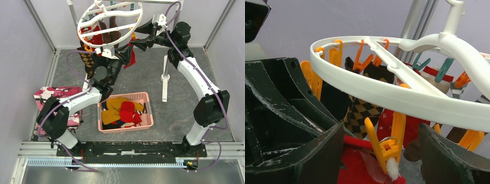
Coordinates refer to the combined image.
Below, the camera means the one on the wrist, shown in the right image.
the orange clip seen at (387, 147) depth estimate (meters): 0.151
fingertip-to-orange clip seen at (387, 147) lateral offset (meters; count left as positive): -0.005
